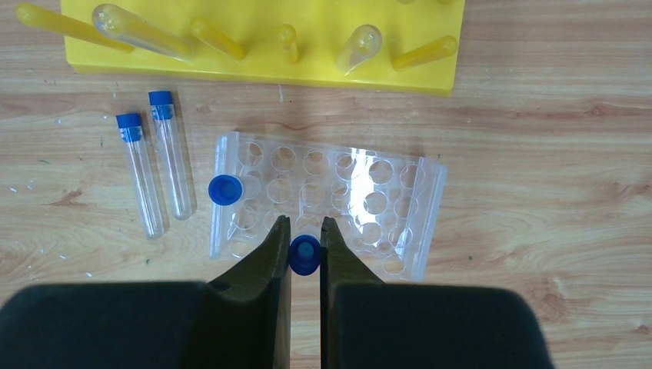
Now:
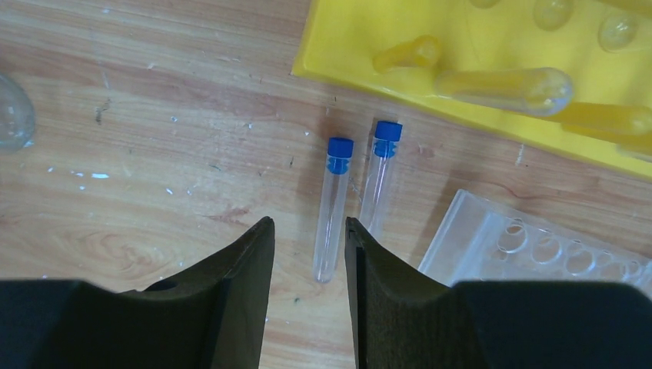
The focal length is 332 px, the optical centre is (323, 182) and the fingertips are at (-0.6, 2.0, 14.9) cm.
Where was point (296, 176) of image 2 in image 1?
[109, 154]
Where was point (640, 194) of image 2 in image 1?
[395, 104]
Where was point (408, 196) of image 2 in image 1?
[203, 149]
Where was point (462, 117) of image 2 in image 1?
[204, 71]
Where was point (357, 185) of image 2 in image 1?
[158, 150]
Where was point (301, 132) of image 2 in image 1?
[101, 117]
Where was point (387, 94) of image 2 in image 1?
[141, 68]
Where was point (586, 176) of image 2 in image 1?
[343, 98]
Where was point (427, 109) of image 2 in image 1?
[178, 73]
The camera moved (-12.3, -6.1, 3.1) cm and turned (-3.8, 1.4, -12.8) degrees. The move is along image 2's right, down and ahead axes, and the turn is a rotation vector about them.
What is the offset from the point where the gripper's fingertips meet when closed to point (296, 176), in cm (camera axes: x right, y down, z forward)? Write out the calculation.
In image 1: (109, 154)
Lens distortion: small
With the camera's turn undone = (109, 154) rotated by (3.8, -1.4, 12.8) degrees = (109, 82)
Shift in x = 109 − 296 = -187 px
Pixels from centre = 109 − 323 = -214 px
Depth = (focal length × move right − pixels from centre × move ahead) ÷ shift = (332 × (-12.3) − (-214) × 3.1) ÷ (-187) = (-4083.6 − (-663.4)) ÷ (-187) = -3420.2 ÷ (-187) = 18.3 cm
Right of the camera = (x − centre x) × depth ÷ focal length = (296 − 323) × 18.3 ÷ 332 = -1.5 cm
Down from the camera = (y − centre y) × depth ÷ focal length = (176 − 182) × 18.3 ÷ 332 = -0.3 cm
Offset = (right, down, depth) − fingertips = (-1.5, -0.3, 18.3) − (-0.6, 2.0, 14.9) = (-0.9, -2.3, 3.4) cm
If I closed now, would that point be between the fingertips? no
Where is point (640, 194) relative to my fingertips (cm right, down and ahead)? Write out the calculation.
In image 1: (395, 104)
Lens distortion: small
With the camera's turn undone = (395, 104) rotated by (3.8, -1.4, 12.8) degrees = (406, 98)
Shift in x = 406 − 640 = -234 px
Pixels from centre = 406 − 323 = 83 px
Depth = (focal length × move right − pixels from centre × move ahead) ÷ shift = (332 × (-12.3) − 83 × 3.1) ÷ (-234) = (-4083.6 − 257.3) ÷ (-234) = -4340.9 ÷ (-234) = 18.6 cm
Right of the camera ≈ 18.0 cm
Down from the camera ≈ 0.7 cm
Offset = (right, down, depth) − fingertips = (18.0, 0.7, 18.6) − (-0.6, 2.0, 14.9) = (18.6, -1.3, 3.7) cm
If I closed now, would that point be between the fingertips? no
